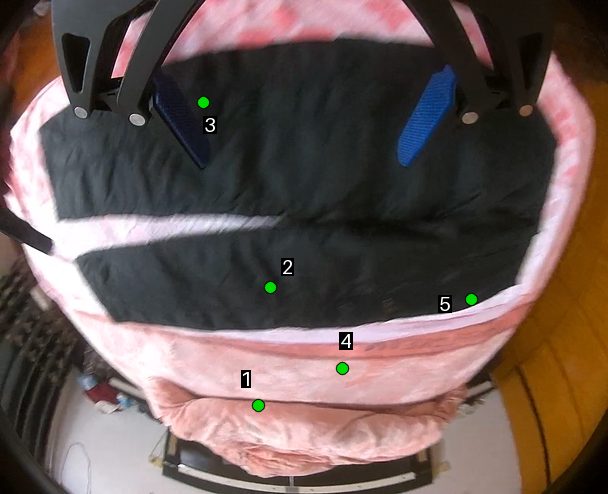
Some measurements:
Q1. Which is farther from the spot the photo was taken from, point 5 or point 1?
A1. point 1

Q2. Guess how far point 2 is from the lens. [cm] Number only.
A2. 33.6

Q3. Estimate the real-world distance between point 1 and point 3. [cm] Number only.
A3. 85.0

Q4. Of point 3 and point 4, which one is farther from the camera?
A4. point 4

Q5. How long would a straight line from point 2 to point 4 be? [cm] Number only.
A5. 34.2

